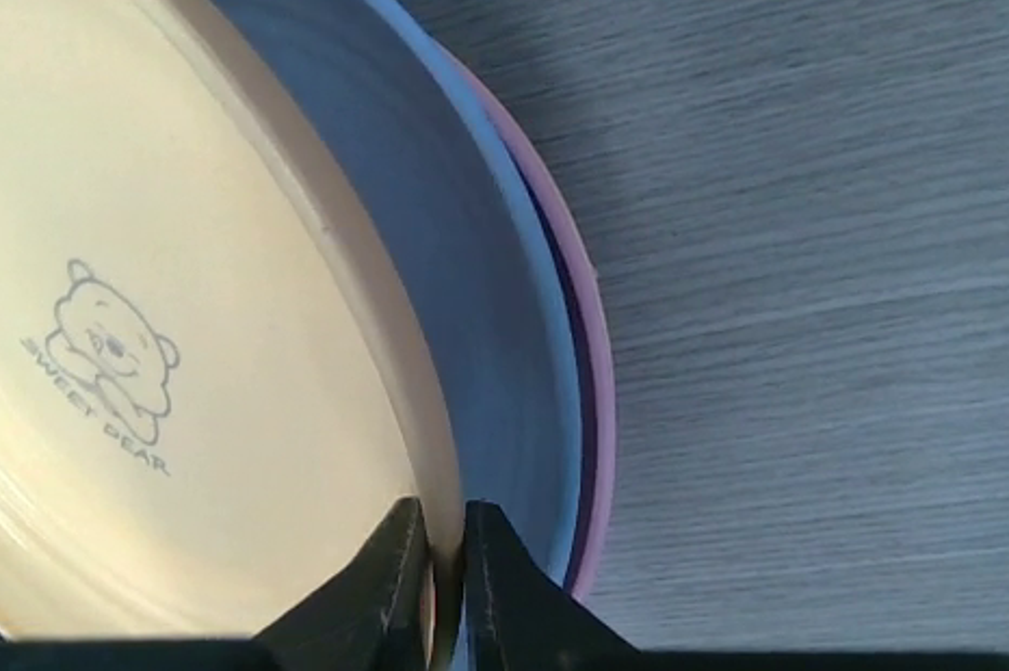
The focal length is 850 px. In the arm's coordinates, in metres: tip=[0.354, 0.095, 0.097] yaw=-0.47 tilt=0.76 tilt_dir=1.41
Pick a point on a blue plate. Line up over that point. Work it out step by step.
Blue plate: pixel (395, 109)
Going straight down, the gripper lands at: (501, 470)
Error right in the image: about -0.019 m
Error up in the image: about 0.075 m
Image right, in the arm's axes = (cos(yaw), sin(yaw)) = (cos(-0.47), sin(-0.47)) = (0.892, -0.453)
Image up, in the arm's axes = (-sin(yaw), cos(yaw)) = (0.453, 0.892)
Move = error right * image right + error up * image up = -0.019 * (0.892, -0.453) + 0.075 * (0.453, 0.892) = (0.017, 0.076) m
Target = tip + move = (0.354, 0.095) + (0.017, 0.076) = (0.371, 0.171) m
Length of the move = sqrt(0.017^2 + 0.076^2) = 0.078 m
Lined up before moving (within 0.02 m)? 0.078 >= 0.02, so no
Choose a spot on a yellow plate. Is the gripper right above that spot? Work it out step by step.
Yellow plate: pixel (92, 321)
Going straight down, the gripper lands at: (501, 470)
Error right in the image: about -0.075 m
Error up in the image: about 0.034 m
Image right, in the arm's axes = (cos(yaw), sin(yaw)) = (cos(-0.47), sin(-0.47)) = (0.892, -0.453)
Image up, in the arm's axes = (-sin(yaw), cos(yaw)) = (0.453, 0.892)
Move = error right * image right + error up * image up = -0.075 * (0.892, -0.453) + 0.034 * (0.453, 0.892) = (-0.051, 0.064) m
Target = tip + move = (0.354, 0.095) + (-0.051, 0.064) = (0.303, 0.159) m
Length of the move = sqrt((-0.051)^2 + 0.064^2) = 0.082 m
Lined up (within 0.02 m)? 0.082 >= 0.02, so no
